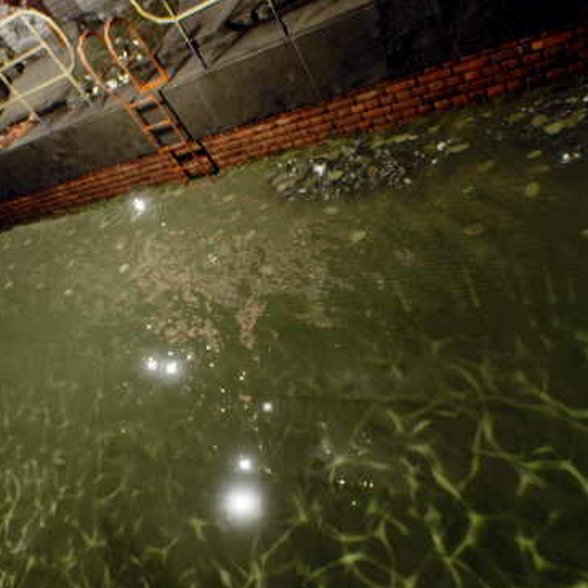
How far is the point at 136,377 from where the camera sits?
1029cm

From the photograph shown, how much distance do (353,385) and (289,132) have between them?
3.98m

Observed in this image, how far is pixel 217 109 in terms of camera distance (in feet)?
18.5

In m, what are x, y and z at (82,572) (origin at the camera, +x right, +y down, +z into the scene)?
(-3.59, 4.71, 8.45)

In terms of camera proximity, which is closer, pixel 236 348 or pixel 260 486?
pixel 260 486

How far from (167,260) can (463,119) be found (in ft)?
17.1

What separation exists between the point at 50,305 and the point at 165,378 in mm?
3857

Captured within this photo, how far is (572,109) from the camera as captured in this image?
471 centimetres

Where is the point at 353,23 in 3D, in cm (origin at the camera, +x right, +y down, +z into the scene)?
(50, -237, 452)

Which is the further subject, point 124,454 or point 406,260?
point 124,454

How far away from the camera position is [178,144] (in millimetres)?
6053

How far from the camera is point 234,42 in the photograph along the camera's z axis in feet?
18.1

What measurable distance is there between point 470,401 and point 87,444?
24.3ft

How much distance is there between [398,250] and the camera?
264 inches

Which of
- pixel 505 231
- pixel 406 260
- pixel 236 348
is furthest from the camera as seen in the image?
pixel 236 348

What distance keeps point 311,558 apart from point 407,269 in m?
4.05

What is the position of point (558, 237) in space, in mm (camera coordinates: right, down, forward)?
(2886, -621, 5873)

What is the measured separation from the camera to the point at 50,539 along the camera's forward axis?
29.7 ft

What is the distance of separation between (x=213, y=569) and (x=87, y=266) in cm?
558

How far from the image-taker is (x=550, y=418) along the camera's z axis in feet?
21.3

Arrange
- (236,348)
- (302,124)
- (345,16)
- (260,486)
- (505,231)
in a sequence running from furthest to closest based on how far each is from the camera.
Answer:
(236,348)
(260,486)
(505,231)
(302,124)
(345,16)

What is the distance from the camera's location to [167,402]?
31.7 ft

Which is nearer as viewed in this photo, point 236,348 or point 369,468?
point 369,468
